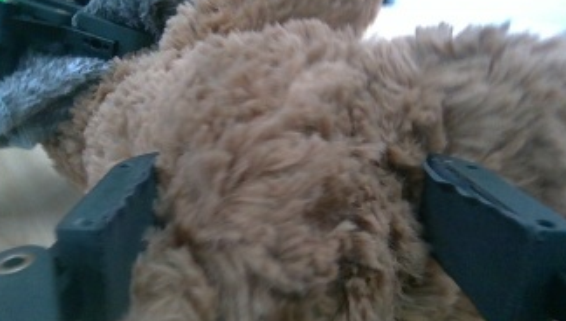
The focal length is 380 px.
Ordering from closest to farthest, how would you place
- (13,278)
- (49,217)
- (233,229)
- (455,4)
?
(13,278) < (233,229) < (49,217) < (455,4)

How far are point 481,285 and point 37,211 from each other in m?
0.26

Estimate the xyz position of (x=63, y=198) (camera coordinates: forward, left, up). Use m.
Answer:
(0.254, 0.152, -0.026)

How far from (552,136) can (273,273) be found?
77 millimetres

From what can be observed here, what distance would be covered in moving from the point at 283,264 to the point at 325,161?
2.3cm

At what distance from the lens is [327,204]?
81mm

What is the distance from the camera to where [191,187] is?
0.09 meters

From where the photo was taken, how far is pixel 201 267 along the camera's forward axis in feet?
0.26

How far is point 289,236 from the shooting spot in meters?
0.08

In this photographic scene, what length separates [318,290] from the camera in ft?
0.25

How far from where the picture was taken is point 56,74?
0.17 metres

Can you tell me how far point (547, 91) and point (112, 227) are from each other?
104 millimetres

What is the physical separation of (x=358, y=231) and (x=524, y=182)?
1.95 inches

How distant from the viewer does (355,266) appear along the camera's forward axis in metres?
0.08

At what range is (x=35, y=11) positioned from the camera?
17.9 cm

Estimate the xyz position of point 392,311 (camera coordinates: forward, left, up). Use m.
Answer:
(0.082, -0.023, -0.032)

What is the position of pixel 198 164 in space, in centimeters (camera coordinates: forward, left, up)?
(8.7, 2.0, -0.1)

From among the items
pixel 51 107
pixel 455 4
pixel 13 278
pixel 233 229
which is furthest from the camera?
pixel 455 4

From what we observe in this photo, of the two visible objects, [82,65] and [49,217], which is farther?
[49,217]

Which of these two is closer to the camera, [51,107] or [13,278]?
[13,278]

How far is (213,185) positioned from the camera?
0.277ft

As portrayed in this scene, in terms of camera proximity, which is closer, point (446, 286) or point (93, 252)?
point (93, 252)

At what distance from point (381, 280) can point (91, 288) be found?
0.181ft
